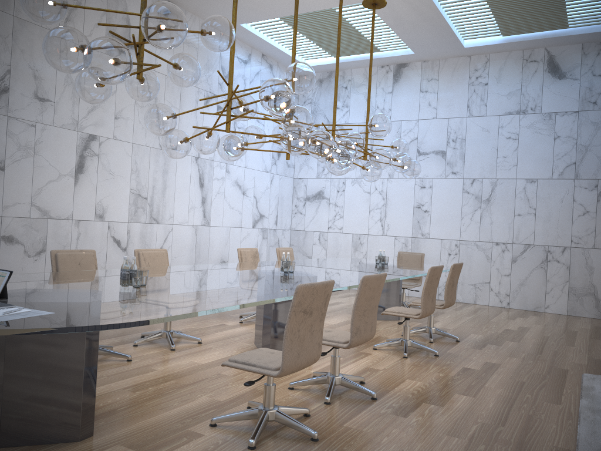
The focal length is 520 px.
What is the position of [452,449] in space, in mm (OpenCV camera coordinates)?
(953, 1401, 3256)

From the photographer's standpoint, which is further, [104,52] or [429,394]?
[429,394]

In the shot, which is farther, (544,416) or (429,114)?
(429,114)

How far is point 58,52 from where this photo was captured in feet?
10.2

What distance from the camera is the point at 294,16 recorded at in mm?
5580

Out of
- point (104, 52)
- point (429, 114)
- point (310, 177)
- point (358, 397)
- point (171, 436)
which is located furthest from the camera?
point (310, 177)

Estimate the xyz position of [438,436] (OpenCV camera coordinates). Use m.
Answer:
(0.92, 1.40, 3.46)

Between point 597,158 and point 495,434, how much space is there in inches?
298

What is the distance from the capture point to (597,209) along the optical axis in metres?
9.36

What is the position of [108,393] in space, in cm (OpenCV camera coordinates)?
(-145, 126, 393)

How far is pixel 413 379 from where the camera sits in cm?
478

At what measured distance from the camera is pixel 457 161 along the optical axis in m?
10.6

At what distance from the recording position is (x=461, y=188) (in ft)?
34.6

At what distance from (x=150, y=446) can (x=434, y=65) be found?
32.3 feet

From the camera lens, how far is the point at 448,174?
10.7 meters

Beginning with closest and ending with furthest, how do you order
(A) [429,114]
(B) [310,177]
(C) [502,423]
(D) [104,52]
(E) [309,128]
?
(D) [104,52]
(C) [502,423]
(E) [309,128]
(A) [429,114]
(B) [310,177]

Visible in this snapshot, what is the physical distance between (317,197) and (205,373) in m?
7.97

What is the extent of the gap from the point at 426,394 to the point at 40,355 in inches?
116

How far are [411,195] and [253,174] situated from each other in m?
3.40

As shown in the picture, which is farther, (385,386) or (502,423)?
(385,386)

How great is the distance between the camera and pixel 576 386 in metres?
4.84

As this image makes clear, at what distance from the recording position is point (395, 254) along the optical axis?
1121 centimetres

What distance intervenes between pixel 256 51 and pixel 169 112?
698cm
